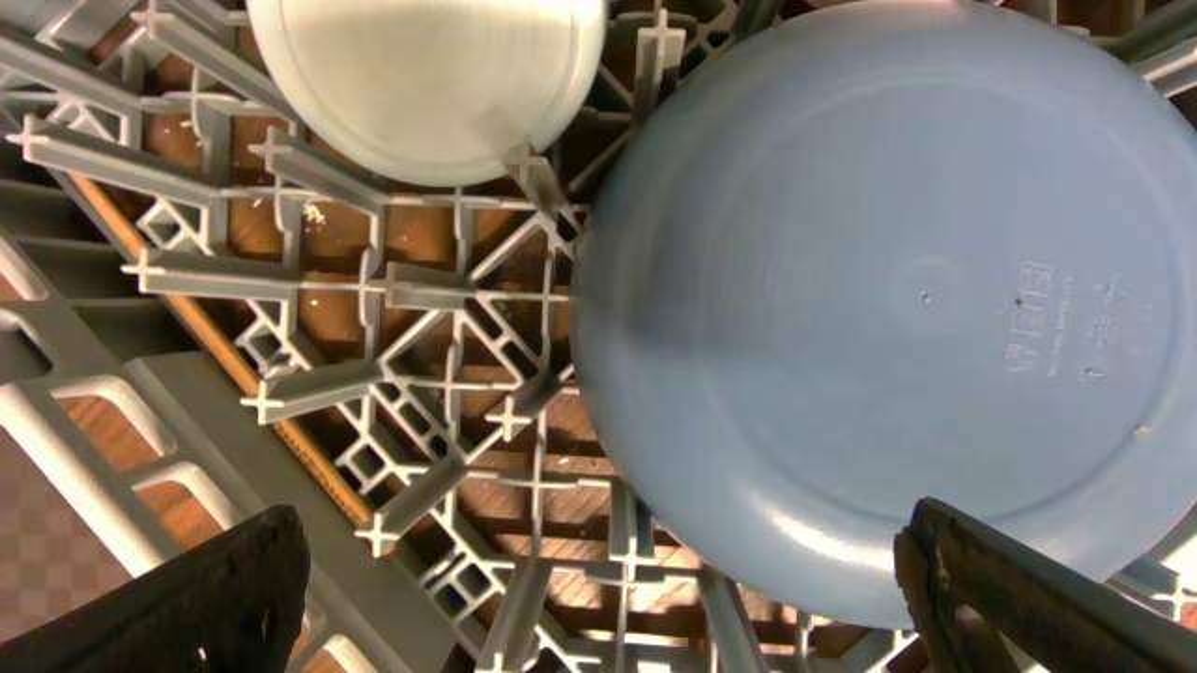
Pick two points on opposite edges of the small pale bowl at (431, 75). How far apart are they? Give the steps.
Physical span ~ 8.9 cm
Edges: (283, 93), (586, 93)
Apparent span = 586 - 283 = 303 px
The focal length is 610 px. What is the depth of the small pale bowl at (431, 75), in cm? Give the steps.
Distance from the camera = focal length * physical span / apparent span = 610 * 8.9 / 303 = 17.9 cm
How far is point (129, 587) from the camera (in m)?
0.067
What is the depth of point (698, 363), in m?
0.161
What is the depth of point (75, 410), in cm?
27.3
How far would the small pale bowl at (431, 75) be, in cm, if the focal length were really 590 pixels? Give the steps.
Distance from the camera = focal length * physical span / apparent span = 590 * 8.9 / 303 = 17.3 cm
